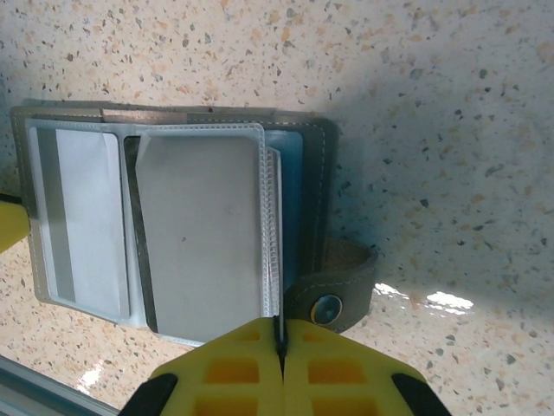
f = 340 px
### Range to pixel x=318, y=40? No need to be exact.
Approximately 11cm.

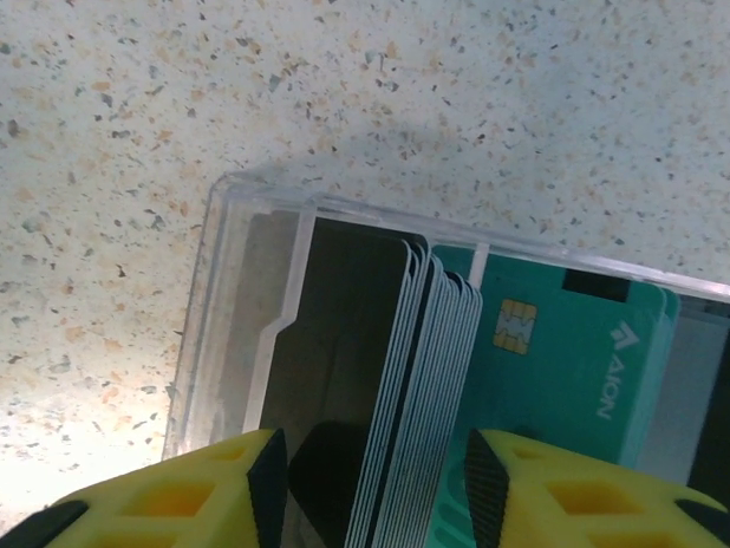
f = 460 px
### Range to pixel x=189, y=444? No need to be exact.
Approximately 13cm.

